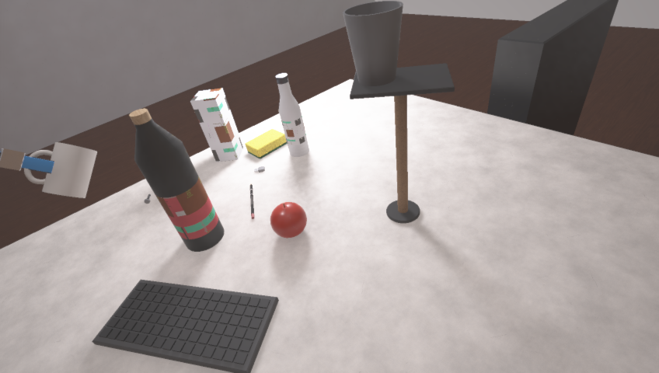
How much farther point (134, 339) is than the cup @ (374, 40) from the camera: 7.8 cm.
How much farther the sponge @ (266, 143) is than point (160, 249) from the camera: 24.5 cm.
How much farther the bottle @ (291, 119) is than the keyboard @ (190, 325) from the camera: 33.4 cm.
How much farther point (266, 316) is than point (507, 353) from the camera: 8.9 cm.
